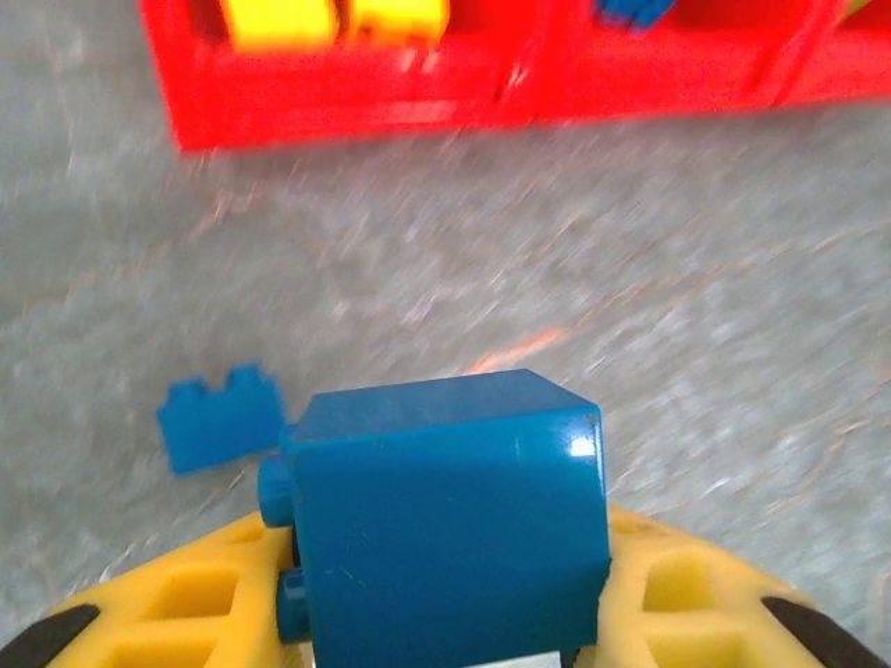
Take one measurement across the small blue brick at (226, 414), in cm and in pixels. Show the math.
True size ≈ 3.2 cm
Endpoints: (160, 434), (279, 400)
Apparent size = √((279 − 160)² + (434 − 400)²) = 124 px
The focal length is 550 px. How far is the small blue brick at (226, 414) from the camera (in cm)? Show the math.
Depth = focal length × true size ÷ apparent size = 550 × 3.2 ÷ 124 = 14.2 cm
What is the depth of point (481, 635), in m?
0.07
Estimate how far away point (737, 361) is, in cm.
24.6
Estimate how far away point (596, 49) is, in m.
0.18
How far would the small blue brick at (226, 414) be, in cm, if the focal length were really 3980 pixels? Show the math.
Depth = focal length × true size ÷ apparent size = 3980 × 3.2 ÷ 124 = 102.7 cm
